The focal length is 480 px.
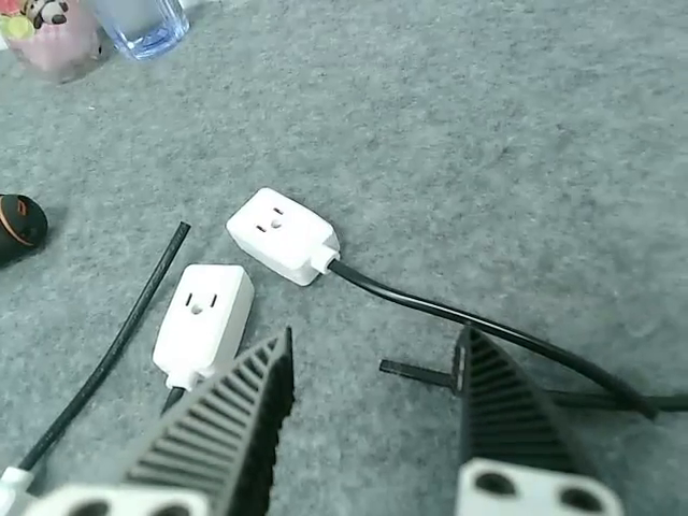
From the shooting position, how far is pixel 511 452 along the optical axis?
8.3 cm

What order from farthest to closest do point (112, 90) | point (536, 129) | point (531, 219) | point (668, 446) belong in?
point (112, 90) > point (536, 129) > point (531, 219) > point (668, 446)

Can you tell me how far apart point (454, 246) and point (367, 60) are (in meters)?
0.156

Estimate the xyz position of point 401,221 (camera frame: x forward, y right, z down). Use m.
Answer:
(0.239, 0.029, -0.019)

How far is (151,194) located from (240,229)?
0.093 m

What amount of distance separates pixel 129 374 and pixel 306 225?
0.355 ft

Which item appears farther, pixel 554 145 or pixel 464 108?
pixel 464 108

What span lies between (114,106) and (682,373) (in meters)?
0.370

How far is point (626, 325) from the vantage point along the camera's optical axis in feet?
0.615

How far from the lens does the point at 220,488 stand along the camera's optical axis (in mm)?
77

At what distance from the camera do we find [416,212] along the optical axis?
24.0 cm

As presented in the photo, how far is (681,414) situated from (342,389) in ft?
0.397

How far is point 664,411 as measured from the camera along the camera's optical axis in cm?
16.8

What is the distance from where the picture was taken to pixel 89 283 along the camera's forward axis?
0.263m

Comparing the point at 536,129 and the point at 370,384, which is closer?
the point at 370,384

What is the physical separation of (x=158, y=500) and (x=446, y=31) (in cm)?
31.5

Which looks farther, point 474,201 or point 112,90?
point 112,90

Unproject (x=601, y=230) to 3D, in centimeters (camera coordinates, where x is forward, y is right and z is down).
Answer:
(21.2, 11.3, -1.3)

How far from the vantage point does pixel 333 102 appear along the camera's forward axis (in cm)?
29.9

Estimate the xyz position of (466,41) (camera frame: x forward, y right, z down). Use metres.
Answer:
(0.303, 0.077, -0.136)

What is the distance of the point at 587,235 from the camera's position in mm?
212

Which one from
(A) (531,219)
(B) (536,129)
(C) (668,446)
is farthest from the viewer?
(B) (536,129)

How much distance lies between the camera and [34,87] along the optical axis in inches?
15.55
